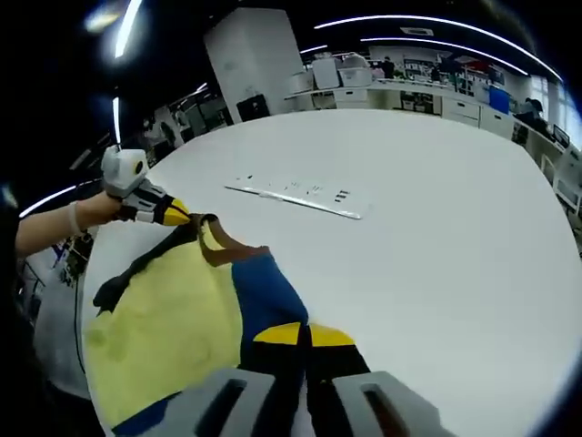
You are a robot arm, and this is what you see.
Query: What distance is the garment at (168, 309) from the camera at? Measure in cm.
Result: 17.6 centimetres
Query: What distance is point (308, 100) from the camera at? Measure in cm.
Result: 233.5 centimetres
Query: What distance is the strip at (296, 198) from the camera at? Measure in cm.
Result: 27.0 centimetres
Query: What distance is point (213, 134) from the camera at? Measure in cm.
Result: 111.1 centimetres
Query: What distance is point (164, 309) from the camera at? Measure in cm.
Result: 17.8 centimetres
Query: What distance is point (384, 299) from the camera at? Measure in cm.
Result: 14.1 centimetres
